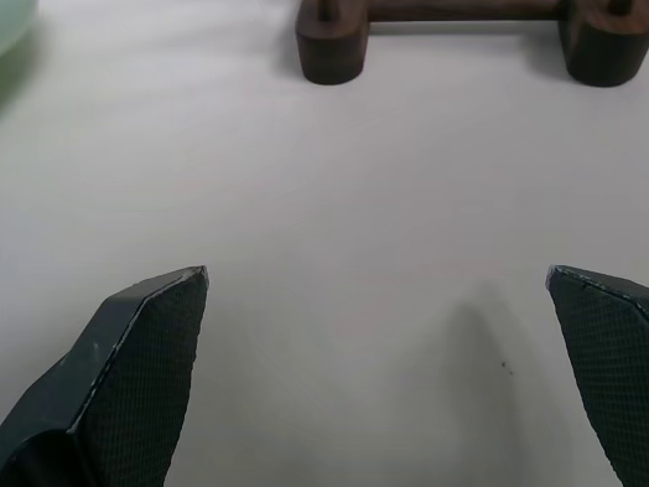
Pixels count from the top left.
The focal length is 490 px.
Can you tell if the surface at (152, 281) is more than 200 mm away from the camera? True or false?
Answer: false
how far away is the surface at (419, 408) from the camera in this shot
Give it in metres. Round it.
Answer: It's 0.11 m away.
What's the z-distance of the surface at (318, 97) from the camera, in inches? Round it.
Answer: Its depth is about 7 in.
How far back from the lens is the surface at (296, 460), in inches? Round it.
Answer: 4 in from the camera.
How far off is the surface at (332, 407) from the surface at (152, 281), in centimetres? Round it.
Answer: ~5 cm
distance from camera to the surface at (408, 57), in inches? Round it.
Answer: The surface at (408, 57) sits about 7 in away.
